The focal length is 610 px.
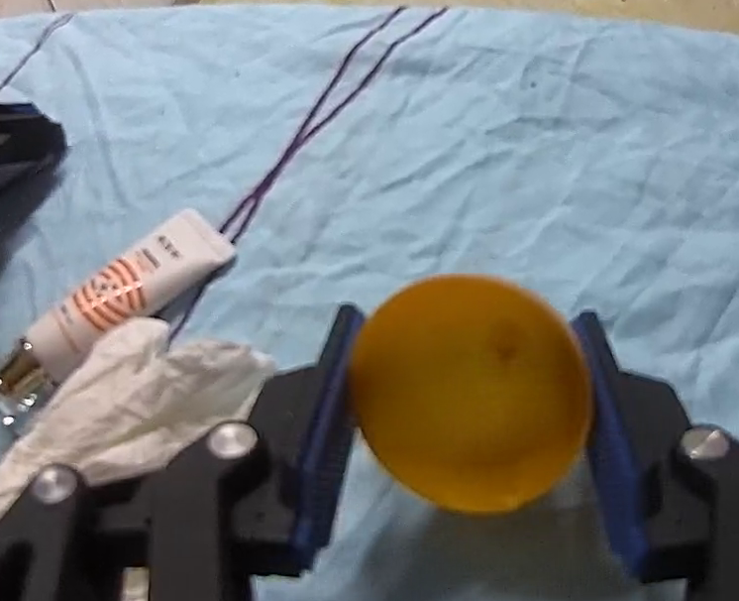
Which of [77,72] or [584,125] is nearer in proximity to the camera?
[584,125]

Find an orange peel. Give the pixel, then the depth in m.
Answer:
(471,391), 0.102 m

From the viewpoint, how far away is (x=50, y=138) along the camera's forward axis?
213 mm

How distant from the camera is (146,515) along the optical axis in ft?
0.264

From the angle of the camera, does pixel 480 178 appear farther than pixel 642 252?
Yes

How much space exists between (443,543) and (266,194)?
4.57 inches

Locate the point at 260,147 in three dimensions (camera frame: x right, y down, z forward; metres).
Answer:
(-0.038, -0.050, 0.200)

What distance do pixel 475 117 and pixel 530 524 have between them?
12.3cm

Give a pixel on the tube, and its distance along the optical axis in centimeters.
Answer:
[129,299], 16.6 centimeters

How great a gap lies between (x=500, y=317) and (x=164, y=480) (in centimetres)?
5.9

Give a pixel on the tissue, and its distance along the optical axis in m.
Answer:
(129, 411), 0.135 m

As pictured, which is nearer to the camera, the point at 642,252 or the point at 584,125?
the point at 642,252

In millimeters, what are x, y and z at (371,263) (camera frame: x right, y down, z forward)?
(1, -10, 166)

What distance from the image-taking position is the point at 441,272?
0.525 feet

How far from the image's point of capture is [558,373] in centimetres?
9.7

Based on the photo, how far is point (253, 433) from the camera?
8.9 cm

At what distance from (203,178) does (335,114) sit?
5.0 centimetres

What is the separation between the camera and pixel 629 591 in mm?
108

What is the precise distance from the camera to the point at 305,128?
200mm

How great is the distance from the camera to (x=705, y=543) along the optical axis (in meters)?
0.065
